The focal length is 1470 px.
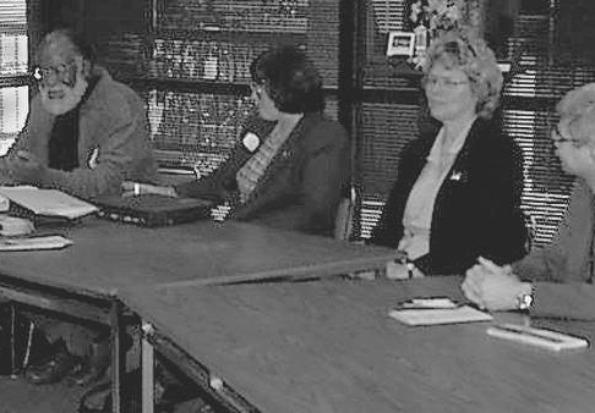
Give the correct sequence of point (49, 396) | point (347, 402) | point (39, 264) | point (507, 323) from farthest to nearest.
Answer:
point (49, 396) → point (39, 264) → point (507, 323) → point (347, 402)

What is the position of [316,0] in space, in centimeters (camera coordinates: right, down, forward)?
(9, -94, 664)

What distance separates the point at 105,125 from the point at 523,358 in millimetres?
2702

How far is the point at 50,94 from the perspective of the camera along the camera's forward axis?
5275mm

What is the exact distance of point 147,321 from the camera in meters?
3.23

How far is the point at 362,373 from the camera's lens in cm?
269

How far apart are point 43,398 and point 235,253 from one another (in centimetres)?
134

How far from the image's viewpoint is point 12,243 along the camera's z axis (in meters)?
4.05

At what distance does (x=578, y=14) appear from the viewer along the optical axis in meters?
6.00

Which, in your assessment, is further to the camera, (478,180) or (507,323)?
(478,180)

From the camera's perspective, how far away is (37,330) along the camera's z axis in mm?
5216

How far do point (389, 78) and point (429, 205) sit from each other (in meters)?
2.20

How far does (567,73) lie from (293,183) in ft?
5.95

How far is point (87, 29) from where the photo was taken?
287 inches

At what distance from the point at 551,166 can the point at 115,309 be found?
3093 millimetres

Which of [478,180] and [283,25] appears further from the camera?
[283,25]

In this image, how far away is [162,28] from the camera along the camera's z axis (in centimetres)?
707

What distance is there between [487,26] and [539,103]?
487mm

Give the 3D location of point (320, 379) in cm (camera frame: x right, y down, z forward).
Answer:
(4, 31, 264)

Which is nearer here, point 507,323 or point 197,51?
point 507,323

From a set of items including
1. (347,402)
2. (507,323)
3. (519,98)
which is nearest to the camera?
(347,402)

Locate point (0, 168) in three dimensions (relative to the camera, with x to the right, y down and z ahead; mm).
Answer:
(-1060, -138, 5245)

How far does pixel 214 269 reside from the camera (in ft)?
12.2
